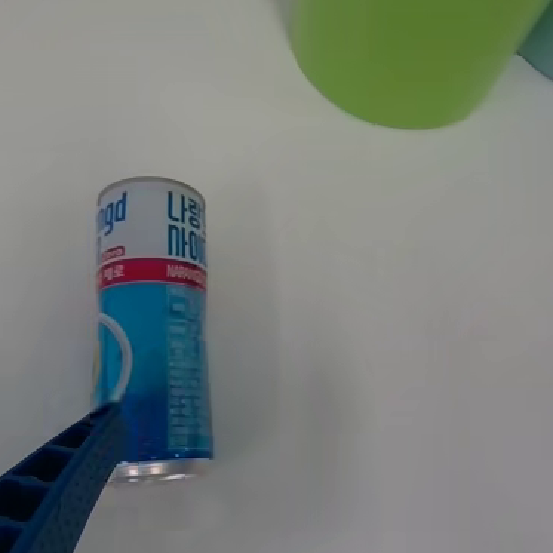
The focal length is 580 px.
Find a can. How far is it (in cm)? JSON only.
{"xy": [151, 264], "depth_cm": 25.8}
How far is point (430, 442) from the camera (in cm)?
29.3
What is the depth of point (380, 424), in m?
0.292
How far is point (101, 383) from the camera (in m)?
0.239
